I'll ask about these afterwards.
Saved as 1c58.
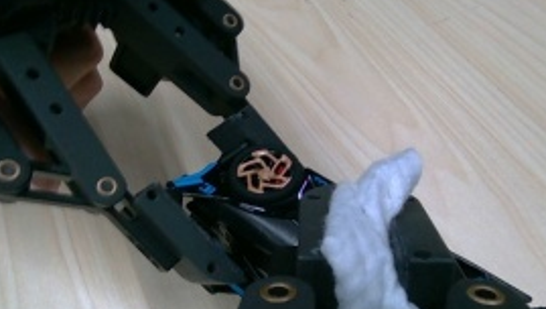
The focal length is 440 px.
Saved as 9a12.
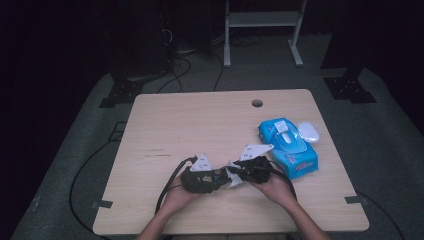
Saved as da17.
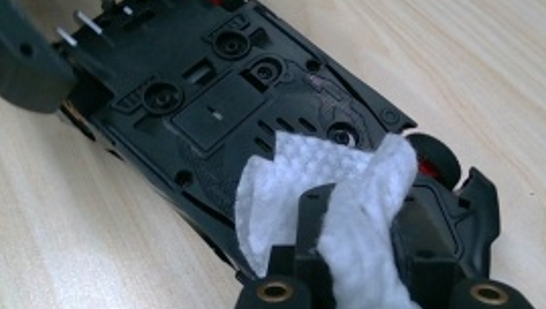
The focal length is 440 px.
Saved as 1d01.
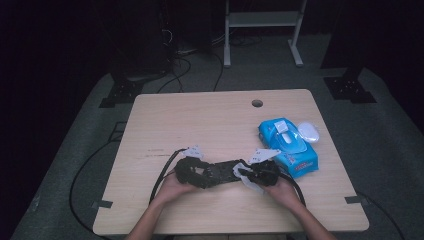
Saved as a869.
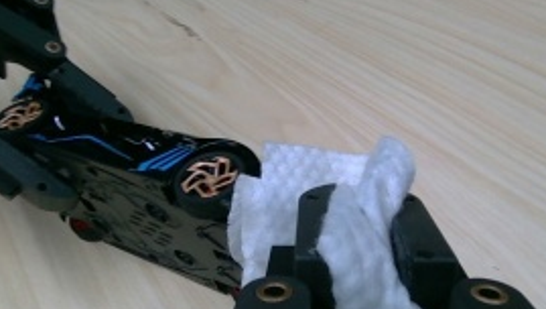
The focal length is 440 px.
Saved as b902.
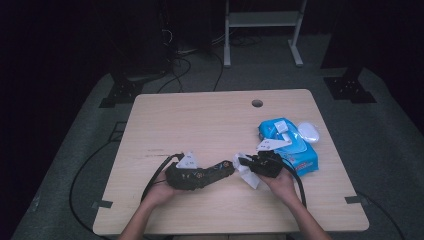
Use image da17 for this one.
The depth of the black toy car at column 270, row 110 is 5 inches.
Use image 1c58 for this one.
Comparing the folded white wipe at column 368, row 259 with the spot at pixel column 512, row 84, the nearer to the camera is the folded white wipe at column 368, row 259.
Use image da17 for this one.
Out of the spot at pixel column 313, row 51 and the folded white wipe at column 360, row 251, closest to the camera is the folded white wipe at column 360, row 251.
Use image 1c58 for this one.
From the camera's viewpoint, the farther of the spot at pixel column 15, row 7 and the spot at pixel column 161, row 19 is the spot at pixel column 161, row 19.
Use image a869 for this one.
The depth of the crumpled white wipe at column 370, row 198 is 3 inches.
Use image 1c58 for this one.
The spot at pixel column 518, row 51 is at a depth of 10 inches.
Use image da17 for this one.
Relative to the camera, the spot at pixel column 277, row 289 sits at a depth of 3 inches.
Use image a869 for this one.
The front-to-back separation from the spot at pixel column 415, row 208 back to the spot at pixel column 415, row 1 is 8 inches.
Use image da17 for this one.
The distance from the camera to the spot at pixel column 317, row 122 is 5 inches.
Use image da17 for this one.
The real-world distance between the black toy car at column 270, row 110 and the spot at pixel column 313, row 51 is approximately 1 inch.
